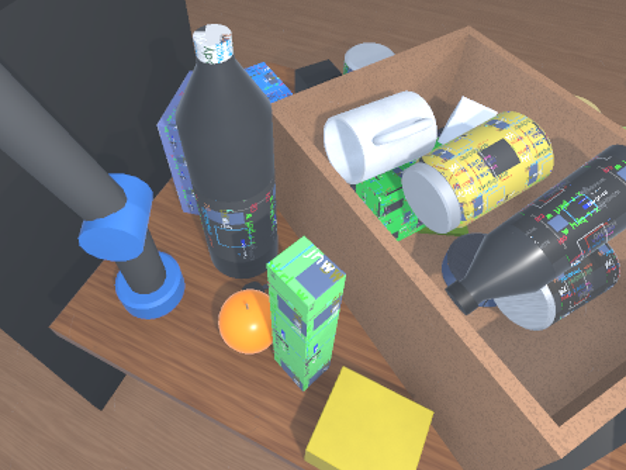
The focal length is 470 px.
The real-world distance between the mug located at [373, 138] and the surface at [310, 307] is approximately 207 millimeters.
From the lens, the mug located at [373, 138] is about 476 millimeters away.
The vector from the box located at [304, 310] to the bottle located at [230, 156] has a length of 148 millimeters.
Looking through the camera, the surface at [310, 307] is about 347 millimeters away.
